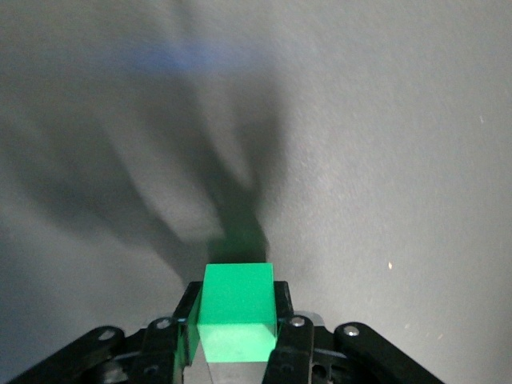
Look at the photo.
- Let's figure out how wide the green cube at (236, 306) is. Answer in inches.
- roughly 1.3 in
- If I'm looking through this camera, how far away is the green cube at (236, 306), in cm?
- Looks like 13.6 cm.
